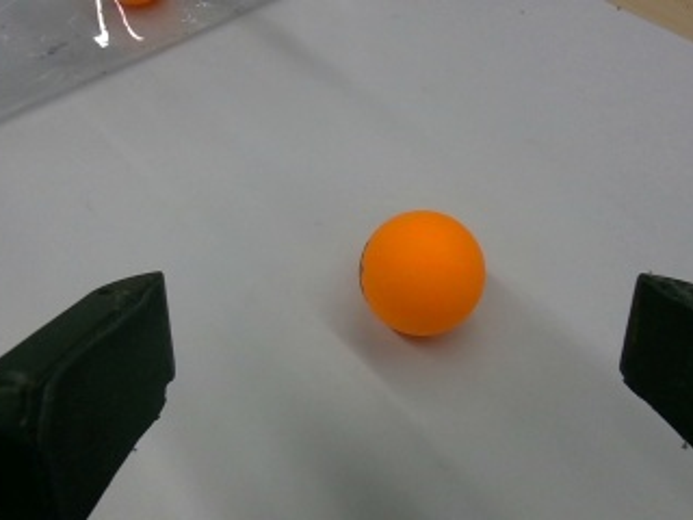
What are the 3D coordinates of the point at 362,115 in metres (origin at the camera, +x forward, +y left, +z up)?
(0.218, -0.008, 0.067)

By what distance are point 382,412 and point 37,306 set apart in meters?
0.12

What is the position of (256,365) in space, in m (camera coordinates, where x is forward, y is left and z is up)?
(0.155, 0.029, -0.034)

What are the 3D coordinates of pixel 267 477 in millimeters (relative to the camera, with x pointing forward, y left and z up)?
(137, 23, -63)

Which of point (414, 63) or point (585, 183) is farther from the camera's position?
point (414, 63)

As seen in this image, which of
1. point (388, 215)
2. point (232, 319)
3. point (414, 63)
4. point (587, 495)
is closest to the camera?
point (587, 495)

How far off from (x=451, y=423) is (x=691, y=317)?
0.286ft

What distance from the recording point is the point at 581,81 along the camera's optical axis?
0.770ft

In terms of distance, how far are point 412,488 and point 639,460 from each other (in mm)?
71

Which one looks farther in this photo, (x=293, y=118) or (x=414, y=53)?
(x=414, y=53)

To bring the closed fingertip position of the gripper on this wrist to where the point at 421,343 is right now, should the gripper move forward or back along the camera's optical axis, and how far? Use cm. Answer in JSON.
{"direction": "forward", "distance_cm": 4.7}

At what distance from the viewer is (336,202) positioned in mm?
191

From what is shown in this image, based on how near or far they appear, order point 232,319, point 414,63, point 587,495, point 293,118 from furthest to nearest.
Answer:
point 414,63
point 293,118
point 232,319
point 587,495

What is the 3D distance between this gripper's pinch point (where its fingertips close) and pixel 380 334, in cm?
5.2

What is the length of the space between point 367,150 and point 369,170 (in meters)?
0.01

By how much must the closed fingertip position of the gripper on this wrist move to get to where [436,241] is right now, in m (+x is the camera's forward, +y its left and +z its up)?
(0.024, -0.015, 0.012)

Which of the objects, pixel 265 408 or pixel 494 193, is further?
pixel 494 193

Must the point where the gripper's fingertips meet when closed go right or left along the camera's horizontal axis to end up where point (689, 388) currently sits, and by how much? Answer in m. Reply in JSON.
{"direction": "right", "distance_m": 0.044}

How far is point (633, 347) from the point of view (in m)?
0.08

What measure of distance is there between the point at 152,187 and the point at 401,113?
115 mm

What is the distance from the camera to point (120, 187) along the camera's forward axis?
0.19m

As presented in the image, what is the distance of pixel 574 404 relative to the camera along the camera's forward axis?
0.15m

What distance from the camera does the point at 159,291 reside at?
79 millimetres

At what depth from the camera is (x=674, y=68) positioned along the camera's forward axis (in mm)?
242

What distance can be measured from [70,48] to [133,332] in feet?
0.76

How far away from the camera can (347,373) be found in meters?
0.15

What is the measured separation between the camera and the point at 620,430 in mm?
145
